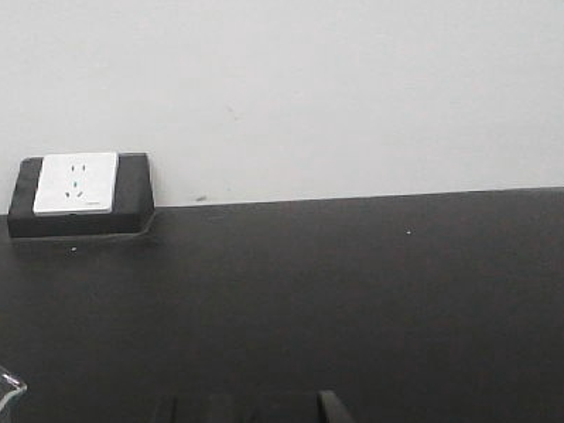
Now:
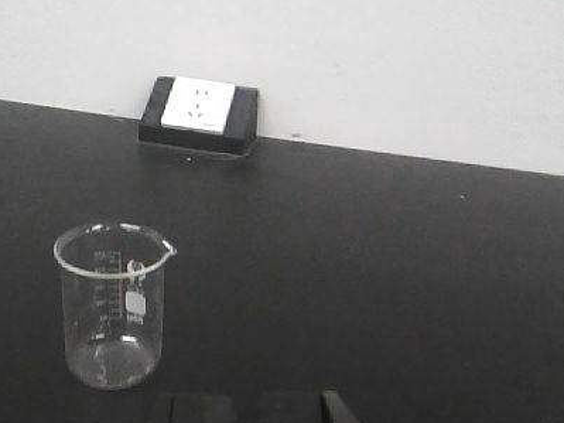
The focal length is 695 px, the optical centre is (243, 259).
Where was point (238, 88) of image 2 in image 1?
[121, 156]
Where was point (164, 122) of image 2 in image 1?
[38, 210]
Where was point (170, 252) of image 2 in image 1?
[15, 390]
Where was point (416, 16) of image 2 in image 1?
[310, 39]
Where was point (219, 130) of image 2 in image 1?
[107, 208]
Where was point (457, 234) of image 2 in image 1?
[419, 277]
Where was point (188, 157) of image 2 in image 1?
[73, 247]
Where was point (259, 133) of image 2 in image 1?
[157, 204]
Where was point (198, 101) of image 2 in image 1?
[75, 178]
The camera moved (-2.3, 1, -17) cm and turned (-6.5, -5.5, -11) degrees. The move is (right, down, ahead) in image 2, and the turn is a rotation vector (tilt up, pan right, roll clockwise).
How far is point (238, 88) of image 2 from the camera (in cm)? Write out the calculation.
In image 1: (121, 156)
Lens distortion: small
Without the rotation = (121, 156) rotated by (6.5, 5.5, 11) degrees = (216, 60)
Parallax in y = 60 - 88 = -28 px
Pixels from centre = 60 - 259 = -199 px
Depth = (focal length * move down - pixels from centre * move ahead) / parallax = (695 * 1 - (-199) * (-17)) / (-28) = (695 - 3383) / (-28) = -2688 / (-28) = 96.0 cm
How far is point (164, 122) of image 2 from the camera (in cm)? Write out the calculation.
In image 1: (38, 210)
Lens distortion: small
Without the rotation = (38, 210) rotated by (6.5, 5.5, 11) degrees = (126, 100)
Parallax in x = 126 - 164 = -38 px
Pixels from centre = 126 - 243 = -117 px
Depth = (focal length * move right - pixels from centre * move ahead) / parallax = (695 * (-2.3) - (-117) * (-17)) / (-38) = (-1598.5 - 1989) / (-38) = -3587.5 / (-38) = 94.4 cm
